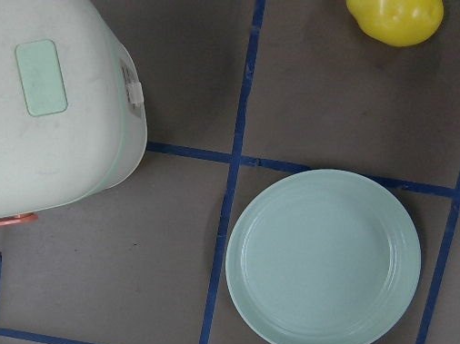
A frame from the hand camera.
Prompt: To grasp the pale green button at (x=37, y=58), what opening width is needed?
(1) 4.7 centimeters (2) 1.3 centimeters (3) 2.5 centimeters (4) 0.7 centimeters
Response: (3)

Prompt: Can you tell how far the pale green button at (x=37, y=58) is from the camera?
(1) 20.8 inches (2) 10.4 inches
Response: (2)

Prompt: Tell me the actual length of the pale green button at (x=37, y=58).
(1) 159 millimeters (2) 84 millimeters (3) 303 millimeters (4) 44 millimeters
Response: (4)

